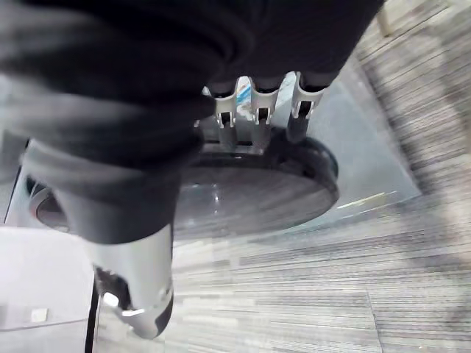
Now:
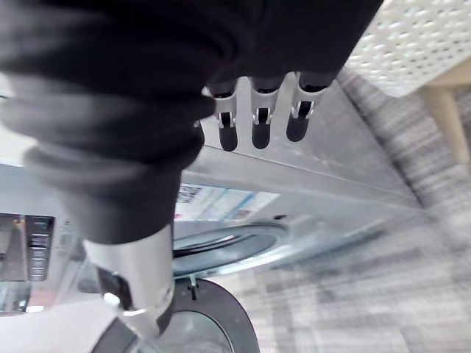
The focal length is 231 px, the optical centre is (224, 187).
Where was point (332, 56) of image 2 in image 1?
on the gripper
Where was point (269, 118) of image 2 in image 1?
on the gripper
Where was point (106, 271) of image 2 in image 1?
on the gripper
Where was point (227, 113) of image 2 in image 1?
on the gripper
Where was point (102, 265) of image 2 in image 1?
on the gripper
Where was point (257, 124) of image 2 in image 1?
on the gripper
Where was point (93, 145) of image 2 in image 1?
on the gripper
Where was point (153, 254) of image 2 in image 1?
on the gripper
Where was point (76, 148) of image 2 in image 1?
on the gripper
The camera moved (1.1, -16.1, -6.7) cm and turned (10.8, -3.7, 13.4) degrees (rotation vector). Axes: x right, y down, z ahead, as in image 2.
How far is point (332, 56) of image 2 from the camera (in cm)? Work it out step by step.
In image 1: it moves with the camera, so can't triangulate
Depth ~ 8.3 cm
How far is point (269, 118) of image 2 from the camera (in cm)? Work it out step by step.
In image 1: it moves with the camera, so can't triangulate
Depth ~ 17.8 cm
